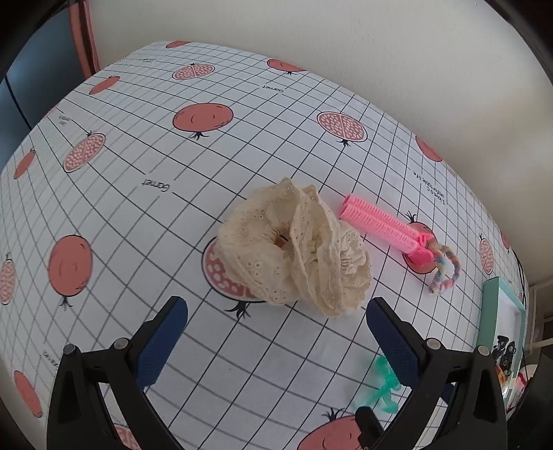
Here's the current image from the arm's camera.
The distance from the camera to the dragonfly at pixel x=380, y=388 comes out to 0.135 metres.
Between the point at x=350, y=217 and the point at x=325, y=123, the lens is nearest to the point at x=350, y=217.
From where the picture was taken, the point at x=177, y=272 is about 0.145 metres away.
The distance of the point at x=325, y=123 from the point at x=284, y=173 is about 0.108 metres.
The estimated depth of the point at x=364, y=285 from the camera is 0.152 metres.
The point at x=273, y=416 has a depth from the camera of 0.117 metres.
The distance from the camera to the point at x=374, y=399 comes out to 0.130 metres.
